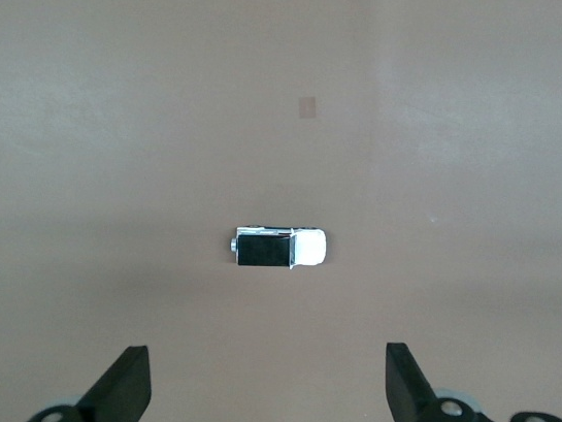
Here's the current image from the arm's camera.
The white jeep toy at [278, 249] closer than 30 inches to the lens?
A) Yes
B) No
A

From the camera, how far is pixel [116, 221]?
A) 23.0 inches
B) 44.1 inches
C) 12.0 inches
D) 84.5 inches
A

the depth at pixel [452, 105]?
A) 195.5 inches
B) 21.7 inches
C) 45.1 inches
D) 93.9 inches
B

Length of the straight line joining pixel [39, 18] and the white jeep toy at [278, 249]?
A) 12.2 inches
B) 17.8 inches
B

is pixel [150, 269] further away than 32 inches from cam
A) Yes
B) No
B

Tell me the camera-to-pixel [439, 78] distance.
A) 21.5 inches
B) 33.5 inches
A

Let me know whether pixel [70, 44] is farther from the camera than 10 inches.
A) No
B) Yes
B

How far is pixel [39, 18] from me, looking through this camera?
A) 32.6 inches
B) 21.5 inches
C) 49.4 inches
B

